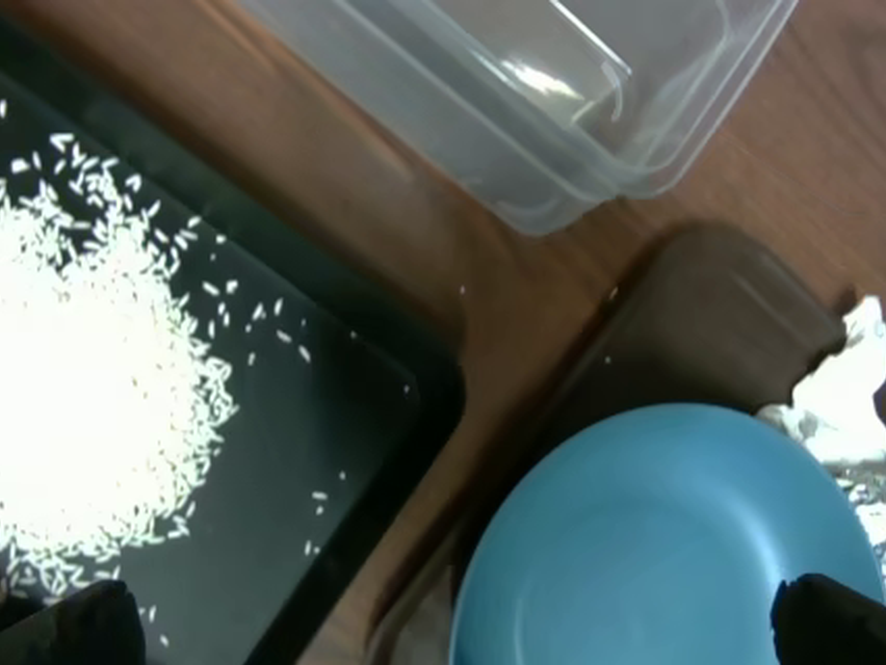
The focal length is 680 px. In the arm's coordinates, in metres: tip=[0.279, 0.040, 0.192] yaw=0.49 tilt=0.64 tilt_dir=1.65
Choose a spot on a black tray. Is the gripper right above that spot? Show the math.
Black tray: pixel (354, 416)
Spot straight below the gripper: (317, 512)
Offset right in the picture ~ 0.014 m
Offset up in the picture ~ 0.040 m
Picture right, in the arm's axes = (cos(yaw), sin(yaw)) = (cos(0.49), sin(0.49)) = (0.882, 0.471)
Picture up, in the arm's axes = (-sin(yaw), cos(yaw)) = (-0.471, 0.882)
Move = offset right * picture right + offset up * picture up = 0.014 * (0.882, 0.471) + 0.040 * (-0.471, 0.882) = (-0.006, 0.042) m
New position = tip + move = (0.279, 0.040) + (-0.006, 0.042) = (0.273, 0.082) m
Length of the move = sqrt((-0.006)**2 + 0.042**2) = 0.042 m
Lined up (within 0.02 m)? 0.042 >= 0.02, so no
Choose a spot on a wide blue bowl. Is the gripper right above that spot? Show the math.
Wide blue bowl: pixel (679, 512)
Spot straight below the gripper: (317, 512)
Offset right in the picture ~ 0.170 m
Offset up in the picture ~ -0.002 m
Picture right, in the arm's axes = (cos(yaw), sin(yaw)) = (cos(0.49), sin(0.49)) = (0.882, 0.471)
Picture up, in the arm's axes = (-sin(yaw), cos(yaw)) = (-0.471, 0.882)
Move = offset right * picture right + offset up * picture up = 0.170 * (0.882, 0.471) + (-0.002) * (-0.471, 0.882) = (0.151, 0.078) m
New position = tip + move = (0.279, 0.040) + (0.151, 0.078) = (0.430, 0.118) m
Length of the move = sqrt(0.151**2 + 0.078**2) = 0.170 m
Lined up (within 0.02 m)? 0.170 >= 0.02, so no
